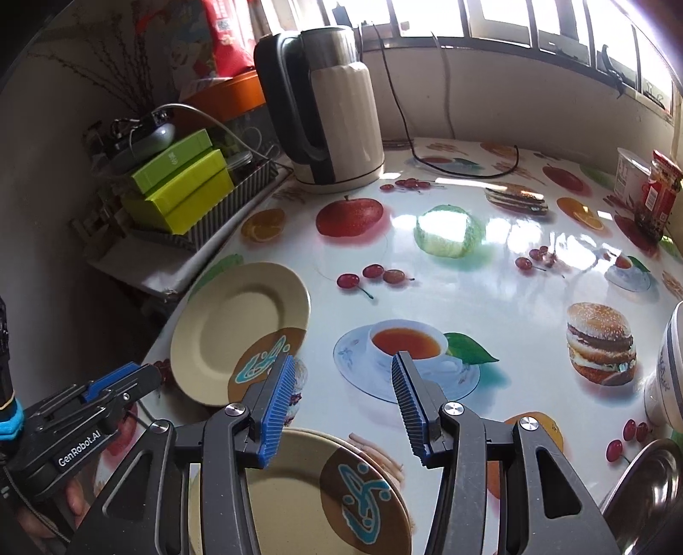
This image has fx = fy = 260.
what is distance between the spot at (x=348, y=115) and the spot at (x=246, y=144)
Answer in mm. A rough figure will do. Roughly 268 millimetres.
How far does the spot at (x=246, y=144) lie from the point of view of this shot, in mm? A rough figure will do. Roughly 442 millimetres.
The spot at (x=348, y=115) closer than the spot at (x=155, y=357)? No.
